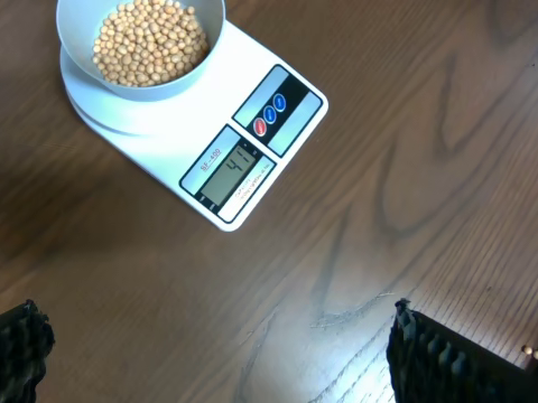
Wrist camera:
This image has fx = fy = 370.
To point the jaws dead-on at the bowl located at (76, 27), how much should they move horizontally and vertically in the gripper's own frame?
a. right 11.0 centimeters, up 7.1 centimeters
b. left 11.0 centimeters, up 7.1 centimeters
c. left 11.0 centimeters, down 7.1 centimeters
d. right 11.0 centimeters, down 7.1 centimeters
b. left 11.0 centimeters, up 7.1 centimeters
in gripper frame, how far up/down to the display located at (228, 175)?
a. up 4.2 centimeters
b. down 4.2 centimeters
b. down 4.2 centimeters
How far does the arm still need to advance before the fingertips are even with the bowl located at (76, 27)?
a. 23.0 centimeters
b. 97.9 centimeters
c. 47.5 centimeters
a. 23.0 centimeters
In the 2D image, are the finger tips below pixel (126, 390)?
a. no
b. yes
a. no
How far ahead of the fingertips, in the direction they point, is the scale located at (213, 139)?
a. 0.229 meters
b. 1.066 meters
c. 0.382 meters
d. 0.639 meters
a. 0.229 meters
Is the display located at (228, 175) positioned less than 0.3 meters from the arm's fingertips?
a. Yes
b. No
a. Yes
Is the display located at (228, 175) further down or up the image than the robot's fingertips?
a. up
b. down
a. up
